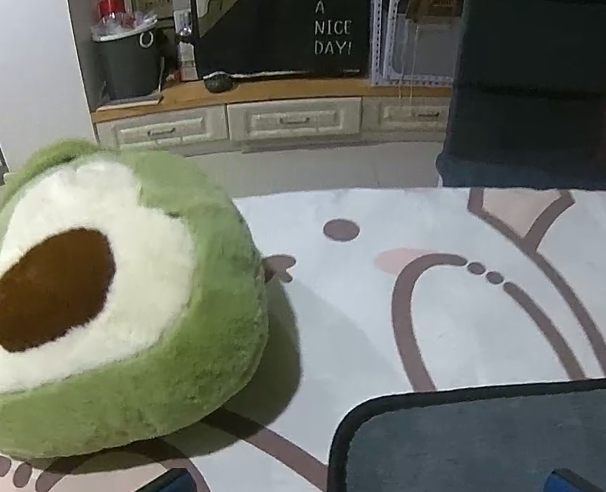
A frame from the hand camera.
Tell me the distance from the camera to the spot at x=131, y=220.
0.228m.
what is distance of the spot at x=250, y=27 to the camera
1.779m.
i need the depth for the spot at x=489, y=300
0.305m.
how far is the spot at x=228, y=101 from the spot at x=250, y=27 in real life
0.285m.
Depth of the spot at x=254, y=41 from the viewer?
1.817m.
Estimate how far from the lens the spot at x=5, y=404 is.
0.188m.
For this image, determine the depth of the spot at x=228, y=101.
1.848m.
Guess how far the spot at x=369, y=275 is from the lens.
0.325m.
